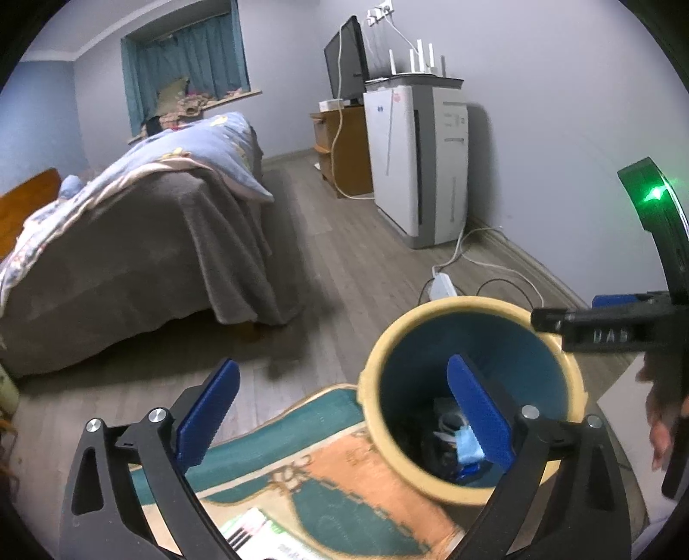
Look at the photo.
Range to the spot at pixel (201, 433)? I'd estimate 7.1 cm.
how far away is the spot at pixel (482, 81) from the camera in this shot Maybe 57.5 cm.
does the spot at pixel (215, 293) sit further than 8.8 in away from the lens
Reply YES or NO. YES.
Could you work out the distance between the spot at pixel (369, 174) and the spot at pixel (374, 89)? That's roughly 58.7 cm.
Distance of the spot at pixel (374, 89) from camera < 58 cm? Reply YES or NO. NO.
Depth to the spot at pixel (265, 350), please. That's 64.3 cm.
